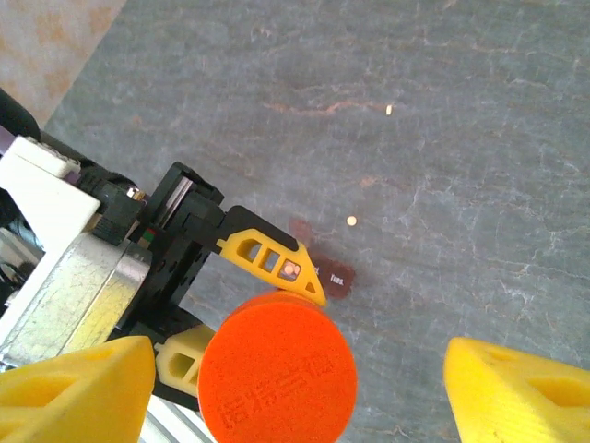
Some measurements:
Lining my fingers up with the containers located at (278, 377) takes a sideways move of 0.6 centimeters to the left.
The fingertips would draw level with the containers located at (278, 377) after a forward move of 0.9 centimeters.
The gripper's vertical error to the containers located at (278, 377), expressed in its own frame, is 1.9 centimeters down.
